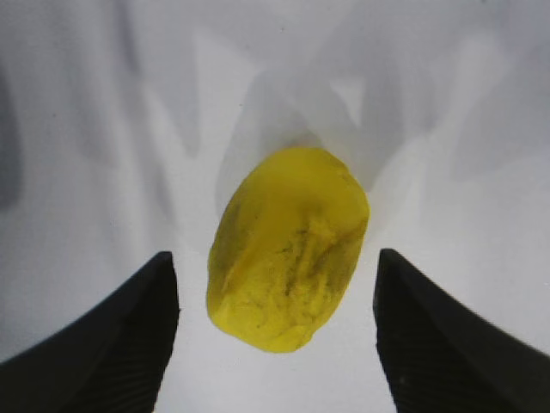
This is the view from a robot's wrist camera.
the lemon camera range: 12.5 cm.
the lemon measured width: 4.8 cm.
the lemon maximum length: 7.1 cm.
